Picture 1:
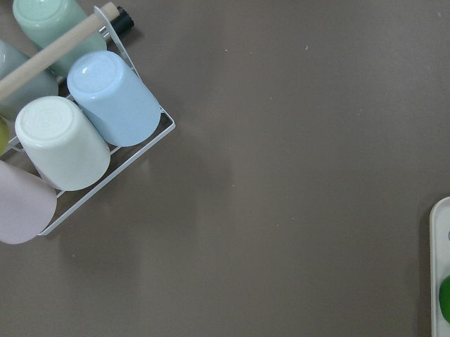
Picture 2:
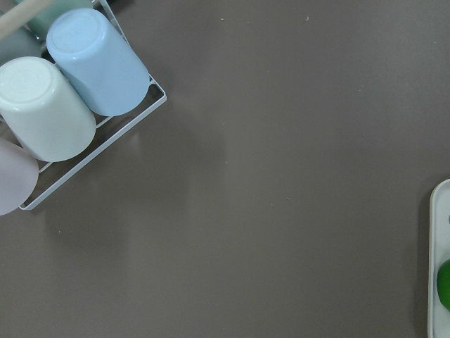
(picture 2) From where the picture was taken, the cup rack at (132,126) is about 42.6 cm away.
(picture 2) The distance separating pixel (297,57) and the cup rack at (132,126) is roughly 24.1 cm.
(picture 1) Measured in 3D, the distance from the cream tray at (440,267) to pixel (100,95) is 44.8 cm.
